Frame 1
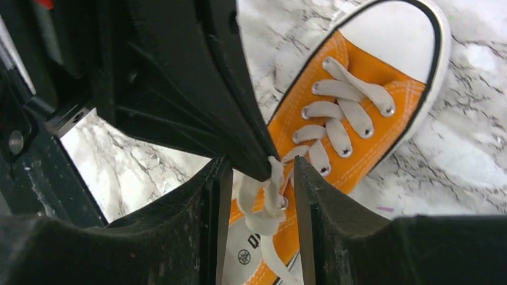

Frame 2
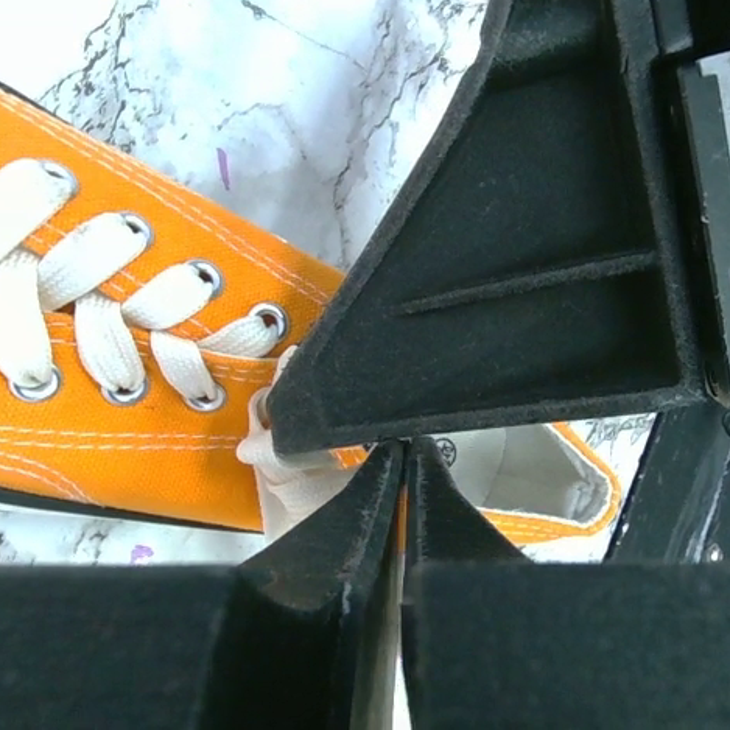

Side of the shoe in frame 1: right.
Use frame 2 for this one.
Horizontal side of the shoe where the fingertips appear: right
